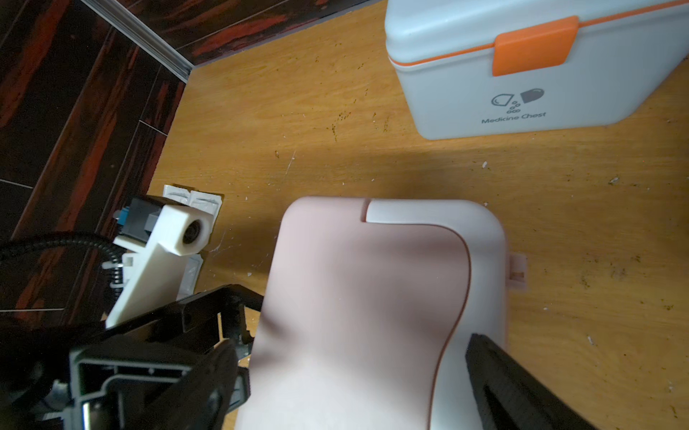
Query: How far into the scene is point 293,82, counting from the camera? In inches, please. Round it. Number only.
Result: 19
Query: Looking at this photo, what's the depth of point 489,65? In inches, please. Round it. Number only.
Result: 8
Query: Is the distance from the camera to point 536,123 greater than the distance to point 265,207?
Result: no
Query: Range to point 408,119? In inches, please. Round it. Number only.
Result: 13
